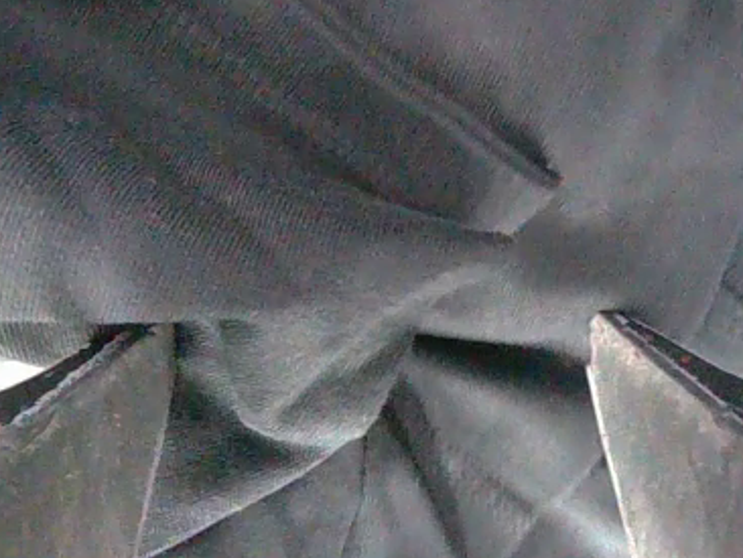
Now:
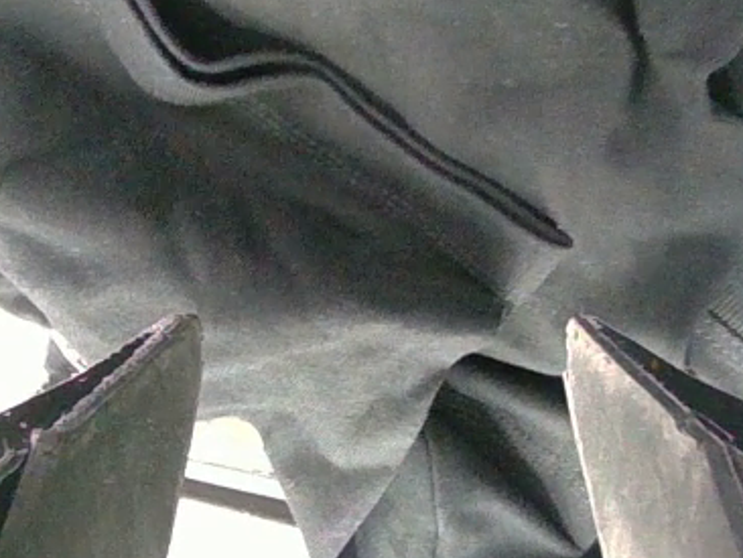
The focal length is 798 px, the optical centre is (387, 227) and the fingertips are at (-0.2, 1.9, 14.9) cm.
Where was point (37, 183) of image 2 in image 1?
out of view
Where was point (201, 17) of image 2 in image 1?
out of view
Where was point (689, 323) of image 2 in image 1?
[686, 281]
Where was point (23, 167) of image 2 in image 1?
out of view
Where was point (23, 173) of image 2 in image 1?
out of view
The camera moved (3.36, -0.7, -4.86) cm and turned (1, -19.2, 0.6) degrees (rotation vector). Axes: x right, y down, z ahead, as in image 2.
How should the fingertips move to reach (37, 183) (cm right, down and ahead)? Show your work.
Same point in image 1: out of view, so can't triangulate
Depth by eye ≈ 16.8 cm
Right of the camera = (x − centre x) × depth / focal length = (37 − 387) × 16.8 / 798 = -7.4 cm
Down from the camera = (y − centre y) × depth / focal length = (183 − 227) × 16.8 / 798 = -0.9 cm
Offset = (right, down, depth) − fingertips = (-7.4, -0.9, 16.8) − (-0.2, 1.9, 14.9) = (-7.2, -2.8, 1.9) cm
Between the fingers? no
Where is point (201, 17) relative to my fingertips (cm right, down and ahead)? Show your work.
Same point in image 1: out of view, so can't triangulate
Depth by eye ≈ 16.3 cm
Right of the camera = (x − centre x) × depth / focal length = (201 − 387) × 16.3 / 798 = -3.8 cm
Down from the camera = (y − centre y) × depth / focal length = (17 − 227) × 16.3 / 798 = -4.3 cm
Offset = (right, down, depth) − fingertips = (-3.8, -4.3, 16.3) − (-0.2, 1.9, 14.9) = (-3.6, -6.2, 1.4) cm
Between the fingers? no
